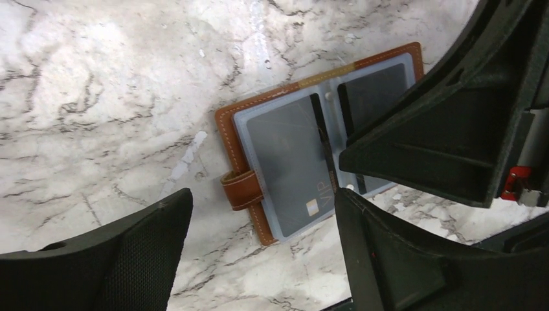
the spot at pixel (454, 195) distance from lens ... 14.7 cm
range to the spot at pixel (177, 91) ... 16.4 cm
the spot at pixel (533, 43) depth ... 10.4 cm
camera range to the spot at pixel (73, 221) ... 16.4 cm
the spot at pixel (178, 89) distance to camera ... 16.4 cm
